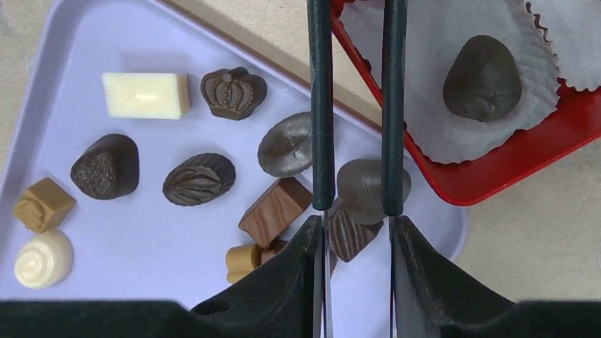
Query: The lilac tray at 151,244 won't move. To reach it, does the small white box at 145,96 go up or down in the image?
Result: down
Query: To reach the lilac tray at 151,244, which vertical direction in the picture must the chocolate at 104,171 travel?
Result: down
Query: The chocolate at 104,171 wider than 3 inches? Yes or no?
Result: no
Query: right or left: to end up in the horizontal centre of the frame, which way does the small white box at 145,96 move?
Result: right
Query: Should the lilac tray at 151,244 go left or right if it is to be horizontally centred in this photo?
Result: right
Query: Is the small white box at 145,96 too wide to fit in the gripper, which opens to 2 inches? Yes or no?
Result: no
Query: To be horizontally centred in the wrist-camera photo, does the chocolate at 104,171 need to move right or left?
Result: right
